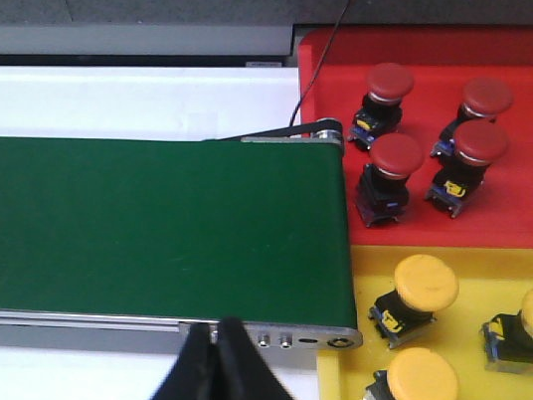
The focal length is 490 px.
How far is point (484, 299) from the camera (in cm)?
37.5
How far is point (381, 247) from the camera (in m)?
0.372
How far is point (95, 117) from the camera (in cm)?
50.5
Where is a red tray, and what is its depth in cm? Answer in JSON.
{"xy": [445, 57], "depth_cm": 50.5}
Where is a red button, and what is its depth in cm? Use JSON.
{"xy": [390, 80], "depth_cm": 39.9}
